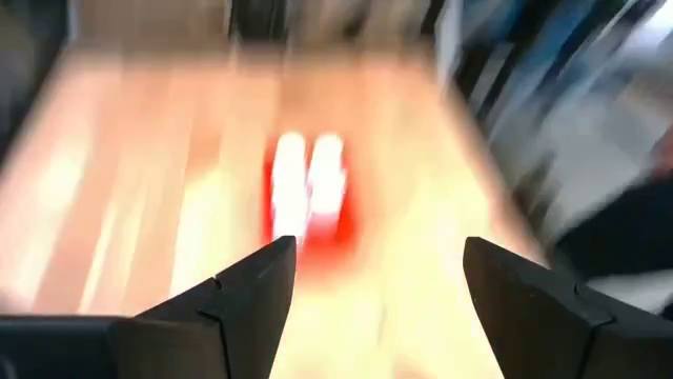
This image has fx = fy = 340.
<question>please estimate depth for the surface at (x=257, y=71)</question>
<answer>Roughly 73.1 cm from the viewpoint.</answer>
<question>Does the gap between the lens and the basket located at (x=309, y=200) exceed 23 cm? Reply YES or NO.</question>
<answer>YES</answer>
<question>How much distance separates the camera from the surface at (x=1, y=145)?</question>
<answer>I'd estimate 50.4 cm.</answer>
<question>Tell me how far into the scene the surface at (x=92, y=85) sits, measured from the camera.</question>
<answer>About 64.0 cm from the camera.</answer>
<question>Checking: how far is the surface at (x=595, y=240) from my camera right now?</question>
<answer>The depth is 56.9 cm.</answer>
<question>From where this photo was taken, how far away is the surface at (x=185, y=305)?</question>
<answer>About 6.6 cm.</answer>
